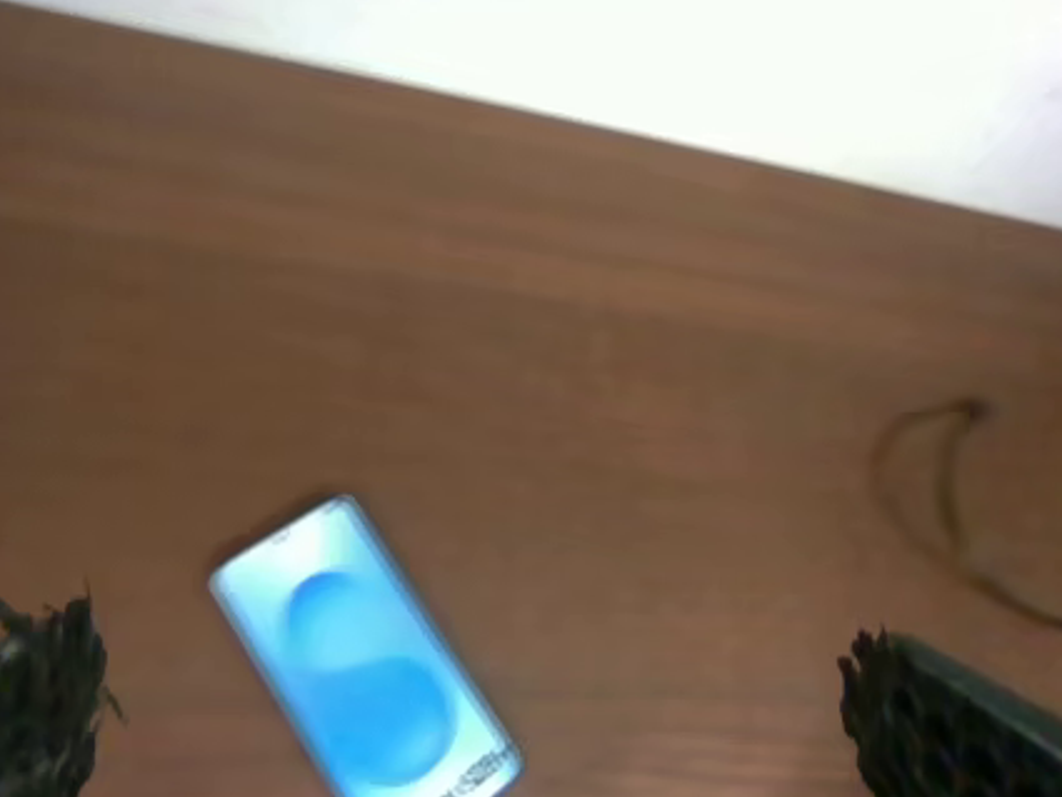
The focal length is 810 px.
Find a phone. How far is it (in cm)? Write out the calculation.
Pixel: (381, 703)
Endpoints: (293, 725), (437, 635)
Apparent span = √((437 − 293)² + (725 − 635)²) = 170 px
Physical span ≈ 7.6 cm
Distance = focal length × physical span ÷ apparent span = 810 × 7.6 ÷ 170 = 36.2 cm
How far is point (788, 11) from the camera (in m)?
0.482
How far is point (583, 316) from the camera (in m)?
0.506
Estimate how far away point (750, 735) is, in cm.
42.0
